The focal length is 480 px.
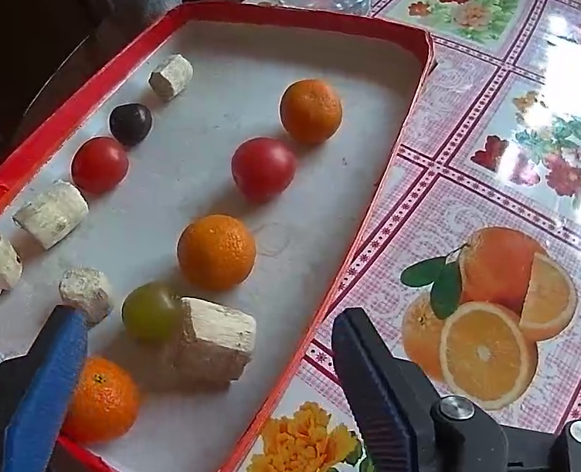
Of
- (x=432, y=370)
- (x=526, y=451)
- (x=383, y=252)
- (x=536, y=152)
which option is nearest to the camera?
(x=526, y=451)

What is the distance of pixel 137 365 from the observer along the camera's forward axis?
0.198 m

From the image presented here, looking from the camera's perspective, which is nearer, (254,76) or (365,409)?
(365,409)

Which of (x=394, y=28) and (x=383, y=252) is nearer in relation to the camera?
(x=383, y=252)

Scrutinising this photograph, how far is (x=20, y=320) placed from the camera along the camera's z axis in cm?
21.3

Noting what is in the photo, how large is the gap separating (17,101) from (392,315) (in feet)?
4.078

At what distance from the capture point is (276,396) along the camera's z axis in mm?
158

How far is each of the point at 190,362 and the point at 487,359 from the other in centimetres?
12.2

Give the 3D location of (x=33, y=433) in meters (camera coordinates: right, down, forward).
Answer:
(-0.045, 0.038, 0.073)

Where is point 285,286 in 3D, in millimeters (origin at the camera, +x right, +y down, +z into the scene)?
(-2, 23, 216)

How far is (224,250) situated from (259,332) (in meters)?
0.039

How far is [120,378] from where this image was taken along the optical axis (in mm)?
171

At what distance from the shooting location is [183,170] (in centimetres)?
26.8

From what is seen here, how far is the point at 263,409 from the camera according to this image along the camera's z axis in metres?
0.154

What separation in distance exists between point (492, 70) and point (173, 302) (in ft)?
0.856

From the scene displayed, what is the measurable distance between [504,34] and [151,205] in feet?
0.960

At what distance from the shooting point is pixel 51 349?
0.300 ft

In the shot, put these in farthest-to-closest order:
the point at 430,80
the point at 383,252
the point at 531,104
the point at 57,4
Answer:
1. the point at 57,4
2. the point at 430,80
3. the point at 531,104
4. the point at 383,252

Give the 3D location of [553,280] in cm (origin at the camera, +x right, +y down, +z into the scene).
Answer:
(12.7, 2.4, 20.3)

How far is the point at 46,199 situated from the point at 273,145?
0.124 metres

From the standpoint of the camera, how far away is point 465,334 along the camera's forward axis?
194 mm

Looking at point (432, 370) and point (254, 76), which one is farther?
point (254, 76)

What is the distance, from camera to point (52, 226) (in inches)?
8.90
